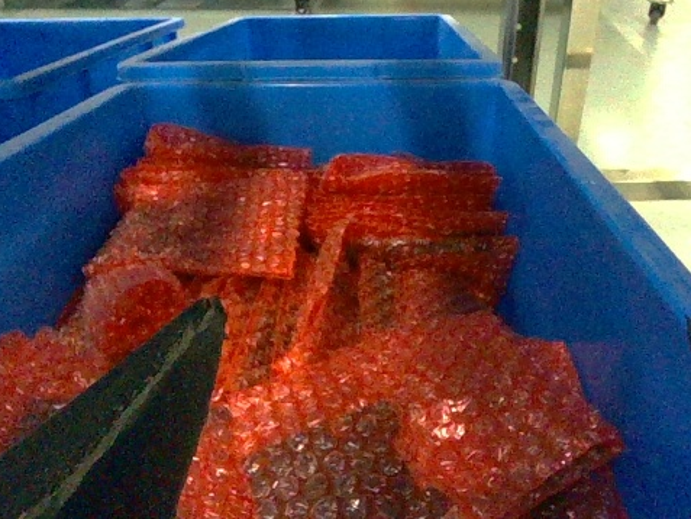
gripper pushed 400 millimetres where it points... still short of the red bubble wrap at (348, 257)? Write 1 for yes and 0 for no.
0
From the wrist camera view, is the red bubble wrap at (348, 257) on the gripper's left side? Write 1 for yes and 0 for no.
1
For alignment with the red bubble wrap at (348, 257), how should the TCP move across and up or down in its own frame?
48 millimetres left, 165 millimetres down
